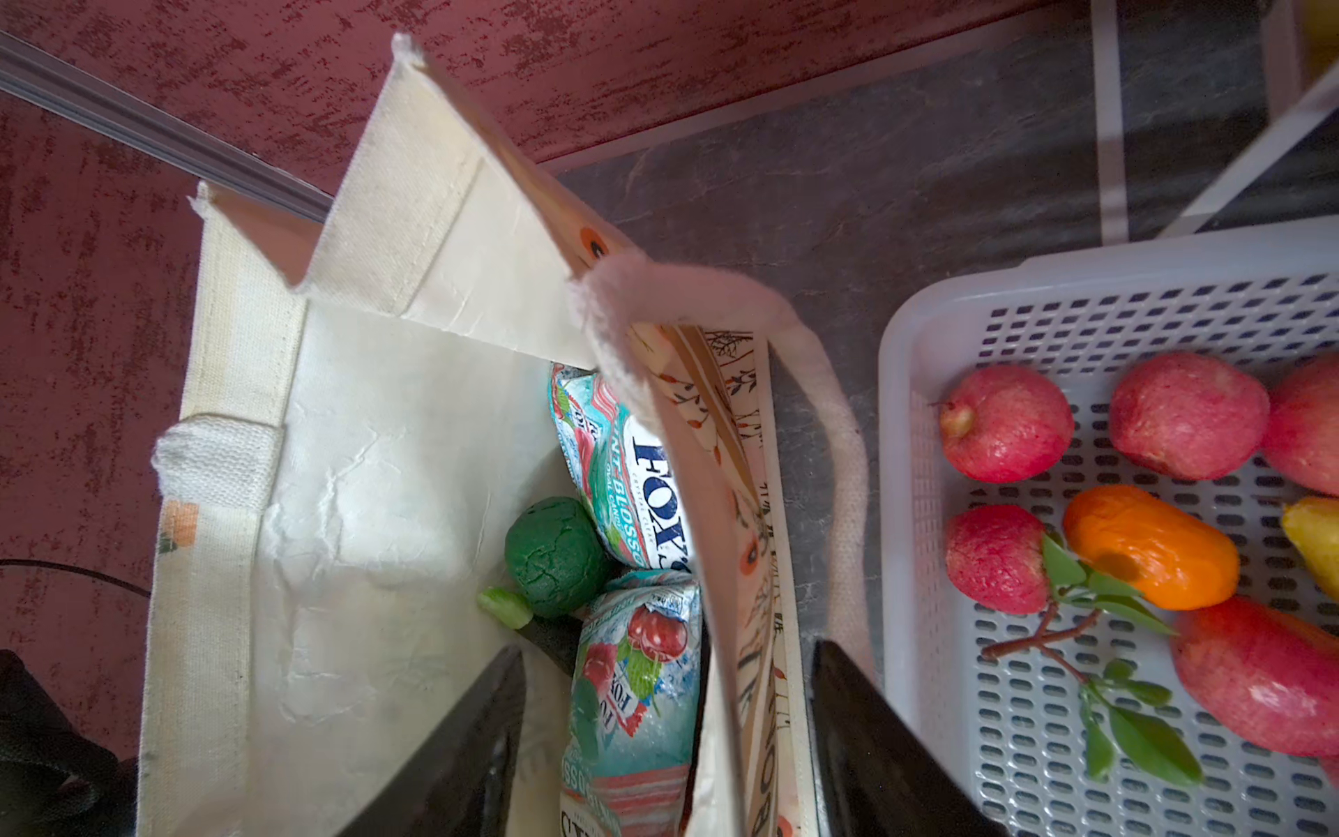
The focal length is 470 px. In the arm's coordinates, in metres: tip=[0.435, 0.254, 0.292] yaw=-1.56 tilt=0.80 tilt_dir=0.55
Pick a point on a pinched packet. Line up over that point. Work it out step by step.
Pinched packet: pixel (639, 658)
Spot straight below the gripper: (837, 551)
Error right in the picture ≈ -0.062 m
Error up in the picture ≈ -0.030 m
Picture right, in the arm's axes = (cos(yaw), sin(yaw)) = (cos(-1.56), sin(-1.56)) = (0.011, -1.000)
Picture up, in the arm's axes = (-sin(yaw), cos(yaw)) = (1.000, 0.011)
Move = error right × picture right + error up × picture up = -0.062 × (0.011, -1.000) + (-0.030) × (1.000, 0.011) = (-0.031, 0.062) m
Target = tip + move = (0.435, 0.254) + (-0.031, 0.062) = (0.404, 0.316) m
Distance to move = √((-0.031)² + 0.062²) = 0.069 m
Lined up to begin with (within 0.02 m)? 0.069 ≥ 0.02, so no
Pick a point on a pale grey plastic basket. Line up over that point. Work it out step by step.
Pale grey plastic basket: pixel (1015, 716)
Spot straight below the gripper: (837, 551)
Error right in the picture ≈ 0.094 m
Error up in the picture ≈ -0.085 m
Picture right, in the arm's axes = (cos(yaw), sin(yaw)) = (cos(-1.56), sin(-1.56)) = (0.011, -1.000)
Picture up, in the arm's axes = (-sin(yaw), cos(yaw)) = (1.000, 0.011)
Move = error right × picture right + error up × picture up = 0.094 × (0.011, -1.000) + (-0.085) × (1.000, 0.011) = (-0.084, -0.095) m
Target = tip + move = (0.435, 0.254) + (-0.084, -0.095) = (0.351, 0.159) m
Distance to move = √((-0.084)² + (-0.095)²) = 0.127 m
Lined up to begin with (within 0.02 m)? 0.127 ≥ 0.02, so no
